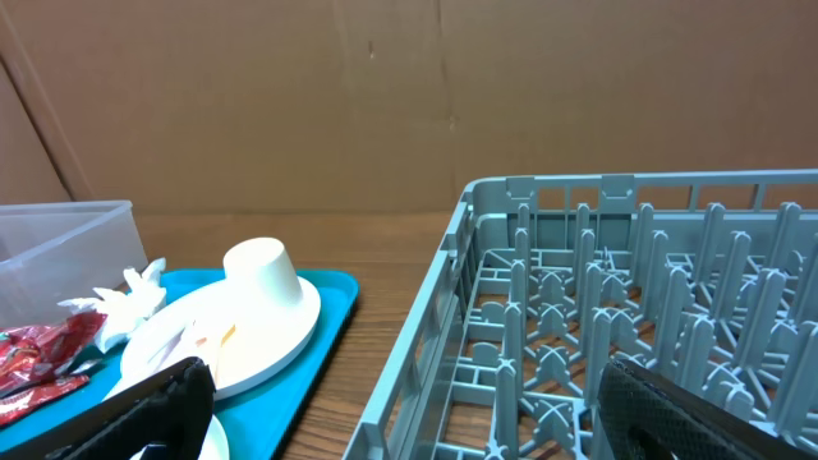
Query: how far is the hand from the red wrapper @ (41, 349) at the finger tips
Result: I estimate 443 millimeters.
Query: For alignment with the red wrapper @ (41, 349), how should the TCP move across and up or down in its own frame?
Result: The gripper should go 335 millimeters to the left and 186 millimeters down.
